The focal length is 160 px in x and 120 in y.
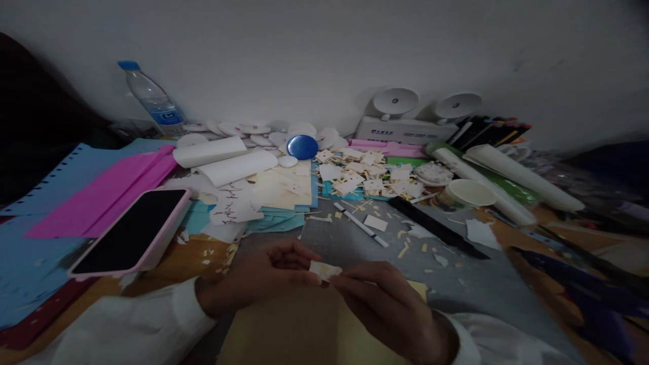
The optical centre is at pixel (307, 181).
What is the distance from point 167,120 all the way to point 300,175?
1.286ft

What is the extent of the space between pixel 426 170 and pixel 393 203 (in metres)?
0.146

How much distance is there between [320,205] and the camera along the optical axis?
1.102 ft

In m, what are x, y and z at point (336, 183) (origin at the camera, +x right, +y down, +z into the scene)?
(0.063, 0.005, 0.351)

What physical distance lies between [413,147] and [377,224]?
31.9cm

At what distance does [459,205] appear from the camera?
291 millimetres

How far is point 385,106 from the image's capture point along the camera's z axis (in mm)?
376

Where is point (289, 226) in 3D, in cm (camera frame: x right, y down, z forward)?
(-3.2, 10.6, 28.7)

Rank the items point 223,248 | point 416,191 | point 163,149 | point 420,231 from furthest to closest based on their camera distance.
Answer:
point 163,149, point 416,191, point 420,231, point 223,248

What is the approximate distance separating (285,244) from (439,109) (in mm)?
491

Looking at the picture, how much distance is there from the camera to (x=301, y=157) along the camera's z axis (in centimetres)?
41.0

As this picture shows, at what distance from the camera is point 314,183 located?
36.3cm

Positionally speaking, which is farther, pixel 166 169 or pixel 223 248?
pixel 166 169

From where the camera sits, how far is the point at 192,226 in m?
0.289

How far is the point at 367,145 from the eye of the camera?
1.490 feet

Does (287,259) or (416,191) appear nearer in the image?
(287,259)

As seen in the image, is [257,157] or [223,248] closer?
[223,248]

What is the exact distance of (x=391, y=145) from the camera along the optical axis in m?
0.444

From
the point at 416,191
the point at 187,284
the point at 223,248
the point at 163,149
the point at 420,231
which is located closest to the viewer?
the point at 187,284

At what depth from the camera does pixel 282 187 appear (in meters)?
0.342

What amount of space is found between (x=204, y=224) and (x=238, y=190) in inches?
3.91

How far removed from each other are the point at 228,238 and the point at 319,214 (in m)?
0.170

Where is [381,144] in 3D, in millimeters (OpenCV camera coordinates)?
(206, -138, 450)
